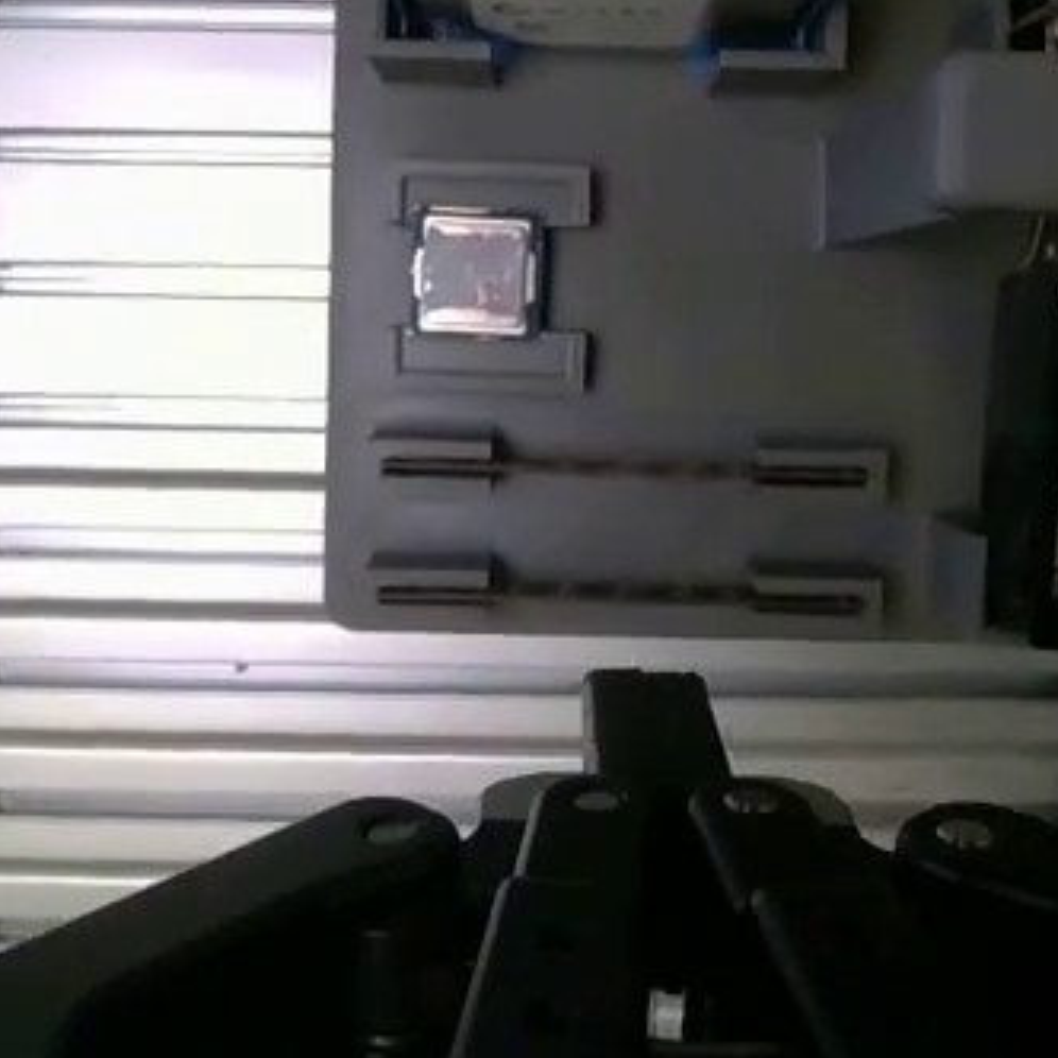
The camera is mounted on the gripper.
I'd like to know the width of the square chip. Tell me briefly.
0.035 m, roughly.
